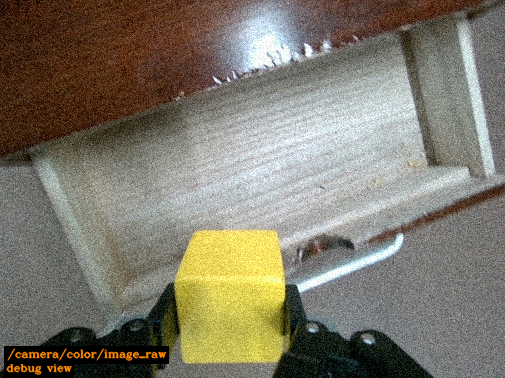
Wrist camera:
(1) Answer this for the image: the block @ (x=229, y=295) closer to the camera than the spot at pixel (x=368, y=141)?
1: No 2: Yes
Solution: 2
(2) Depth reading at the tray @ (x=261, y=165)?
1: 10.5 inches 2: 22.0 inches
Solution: 1
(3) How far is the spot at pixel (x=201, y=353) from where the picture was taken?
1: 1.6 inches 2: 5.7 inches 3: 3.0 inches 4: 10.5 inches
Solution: 2
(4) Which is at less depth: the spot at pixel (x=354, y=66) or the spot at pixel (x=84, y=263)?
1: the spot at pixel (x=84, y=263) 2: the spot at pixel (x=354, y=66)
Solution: 1
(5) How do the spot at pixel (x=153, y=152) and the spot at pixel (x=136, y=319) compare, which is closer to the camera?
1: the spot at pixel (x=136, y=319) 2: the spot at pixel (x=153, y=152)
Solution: 1
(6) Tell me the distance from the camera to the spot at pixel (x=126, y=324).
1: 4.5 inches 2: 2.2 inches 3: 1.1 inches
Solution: 1
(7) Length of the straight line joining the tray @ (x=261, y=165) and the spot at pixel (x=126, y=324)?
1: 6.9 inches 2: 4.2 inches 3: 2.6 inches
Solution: 1
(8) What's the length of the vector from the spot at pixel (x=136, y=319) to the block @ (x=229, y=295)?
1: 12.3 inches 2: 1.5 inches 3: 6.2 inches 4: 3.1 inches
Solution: 2
